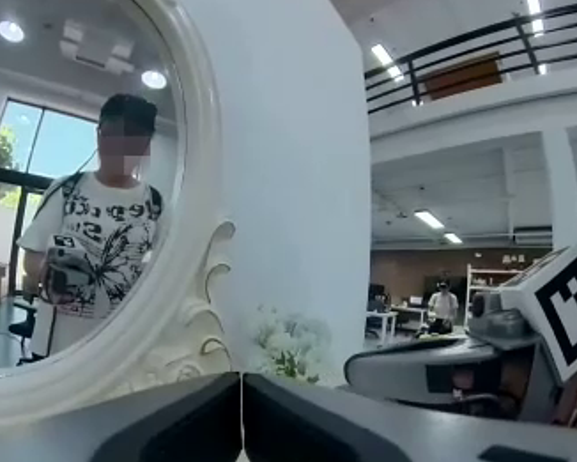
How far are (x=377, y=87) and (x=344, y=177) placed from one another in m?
3.026

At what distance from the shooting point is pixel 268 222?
1.615ft

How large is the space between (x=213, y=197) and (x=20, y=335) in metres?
0.304

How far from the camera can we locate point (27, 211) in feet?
0.726

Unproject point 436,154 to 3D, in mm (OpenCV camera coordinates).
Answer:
(1550, -790, 2654)

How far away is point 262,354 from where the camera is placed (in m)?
0.364

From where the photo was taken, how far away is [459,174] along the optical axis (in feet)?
10.441

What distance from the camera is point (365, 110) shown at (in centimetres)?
96.2

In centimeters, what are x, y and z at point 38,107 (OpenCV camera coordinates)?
(-30.5, -16.4, 23.1)

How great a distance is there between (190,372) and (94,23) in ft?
1.717

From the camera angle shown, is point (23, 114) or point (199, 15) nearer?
point (23, 114)

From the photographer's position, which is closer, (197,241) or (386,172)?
(197,241)

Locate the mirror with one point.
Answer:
(13,207)

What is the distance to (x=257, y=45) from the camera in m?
0.505

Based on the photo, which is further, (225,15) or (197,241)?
(225,15)

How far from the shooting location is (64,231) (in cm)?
25.1

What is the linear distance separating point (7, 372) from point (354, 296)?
78.5 centimetres

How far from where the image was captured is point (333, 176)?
0.707 metres
